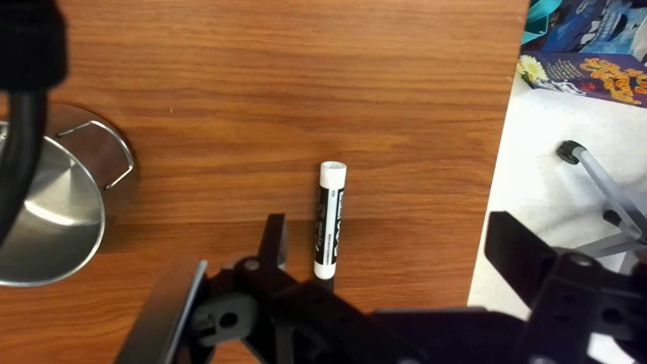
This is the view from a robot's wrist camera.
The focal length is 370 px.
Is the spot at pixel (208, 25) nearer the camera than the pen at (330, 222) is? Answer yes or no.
Yes
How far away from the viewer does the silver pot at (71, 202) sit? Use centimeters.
Roughly 25.9 cm
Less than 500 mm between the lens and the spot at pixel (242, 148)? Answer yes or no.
Yes
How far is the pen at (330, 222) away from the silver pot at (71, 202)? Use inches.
Roughly 7.2 in
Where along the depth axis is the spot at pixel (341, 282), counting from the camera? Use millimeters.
Roughly 313 mm
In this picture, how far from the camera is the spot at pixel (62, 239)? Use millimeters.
Roughly 246 mm
